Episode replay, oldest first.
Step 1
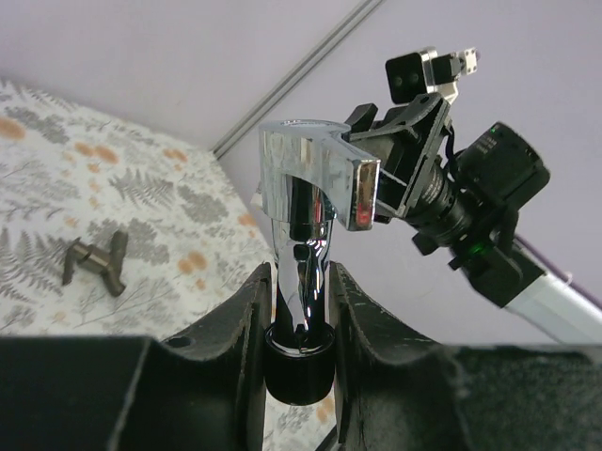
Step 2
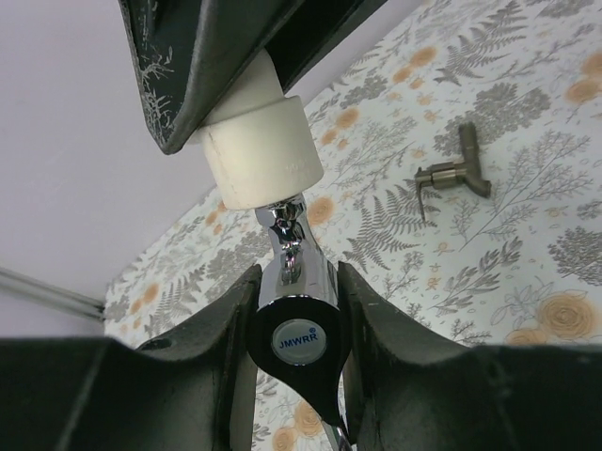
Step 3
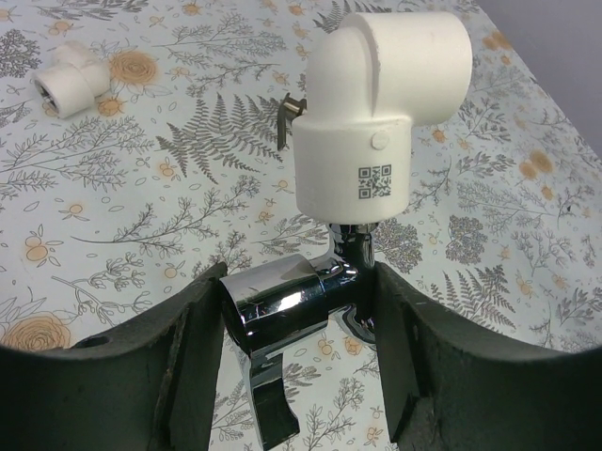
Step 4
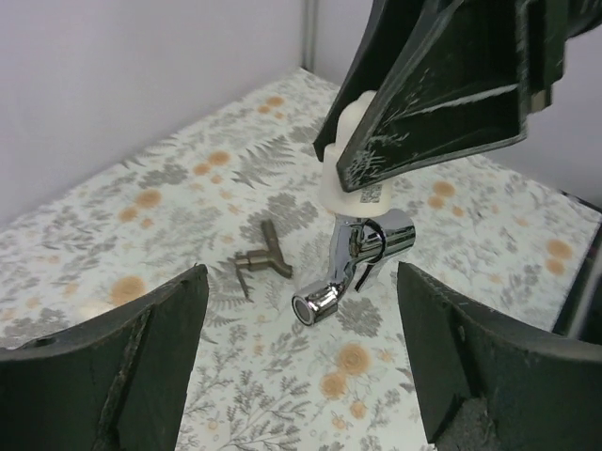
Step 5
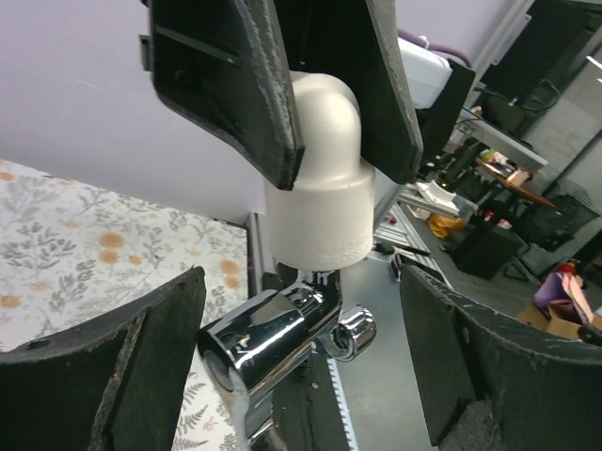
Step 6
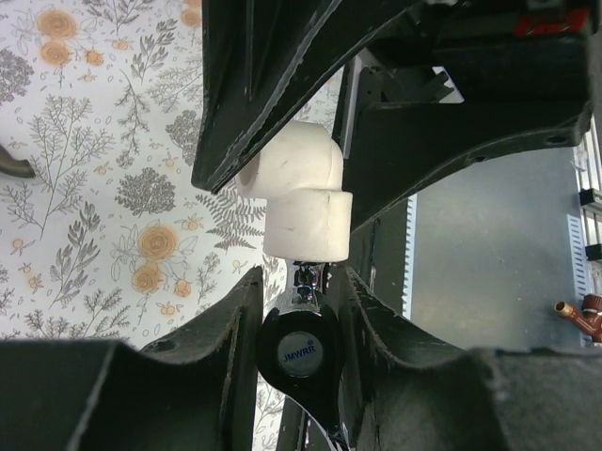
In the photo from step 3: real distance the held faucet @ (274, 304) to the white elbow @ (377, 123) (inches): 2.4
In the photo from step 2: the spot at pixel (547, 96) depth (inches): 16.3
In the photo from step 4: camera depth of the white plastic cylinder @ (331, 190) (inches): 7.2
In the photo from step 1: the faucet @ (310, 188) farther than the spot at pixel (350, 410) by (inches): 1.3
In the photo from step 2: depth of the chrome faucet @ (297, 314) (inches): 4.0
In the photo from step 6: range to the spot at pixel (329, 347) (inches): 4.6
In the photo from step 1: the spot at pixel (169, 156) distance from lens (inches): 31.2
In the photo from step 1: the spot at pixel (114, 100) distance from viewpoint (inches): 27.8
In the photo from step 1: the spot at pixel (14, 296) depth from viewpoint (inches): 14.6
